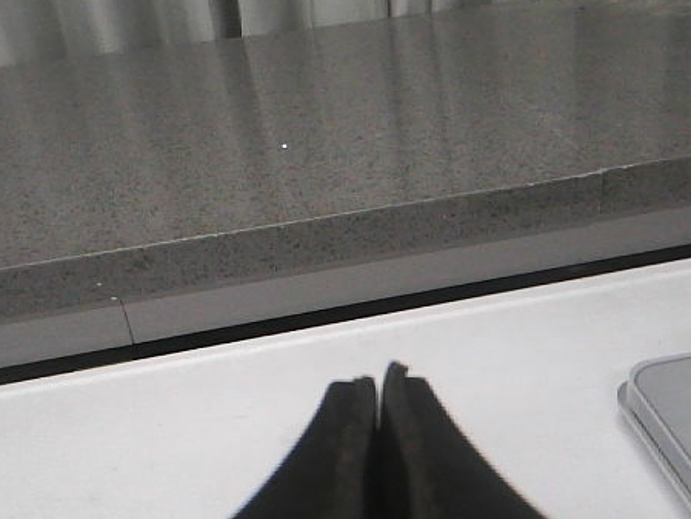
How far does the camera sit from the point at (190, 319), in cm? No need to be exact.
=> 58 cm
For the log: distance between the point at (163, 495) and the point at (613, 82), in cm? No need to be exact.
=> 58 cm
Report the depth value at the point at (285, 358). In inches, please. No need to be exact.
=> 22 in
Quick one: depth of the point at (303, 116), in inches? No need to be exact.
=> 30 in
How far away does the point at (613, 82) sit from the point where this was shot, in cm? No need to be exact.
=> 75 cm
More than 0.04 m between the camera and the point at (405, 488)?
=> Yes
